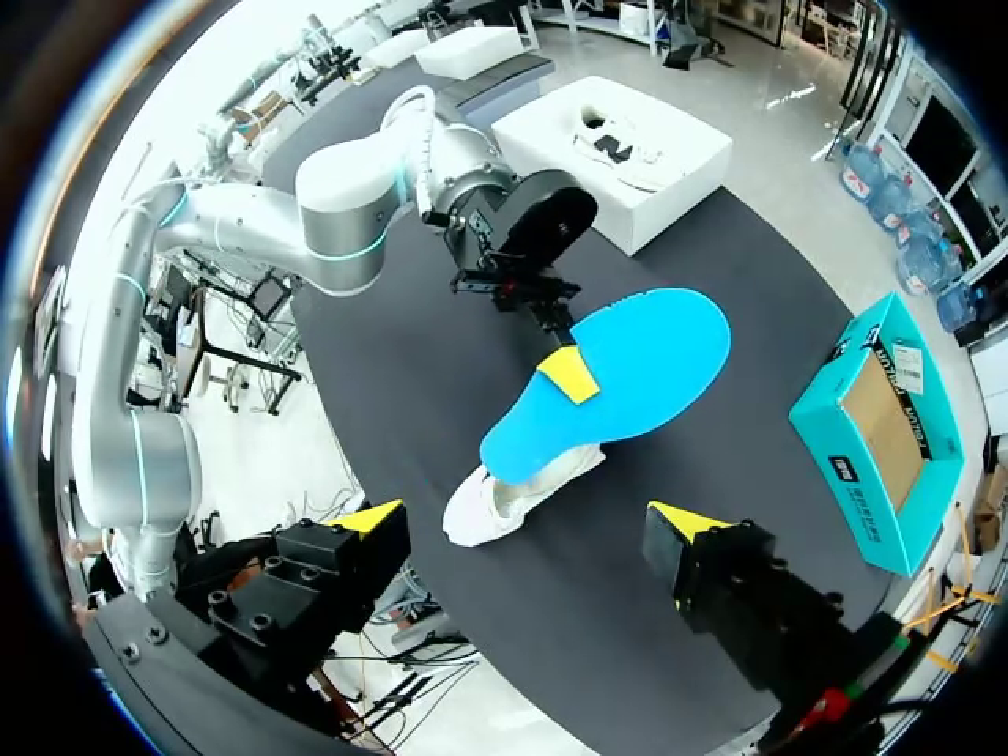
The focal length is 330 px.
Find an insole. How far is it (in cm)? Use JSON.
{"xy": [655, 345], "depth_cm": 19.3}
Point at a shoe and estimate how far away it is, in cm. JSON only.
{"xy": [610, 140], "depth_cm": 52.3}
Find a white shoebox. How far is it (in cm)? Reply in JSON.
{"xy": [541, 134], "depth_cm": 59.4}
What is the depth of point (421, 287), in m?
0.64
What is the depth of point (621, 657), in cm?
41.4
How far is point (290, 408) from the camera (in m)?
1.68
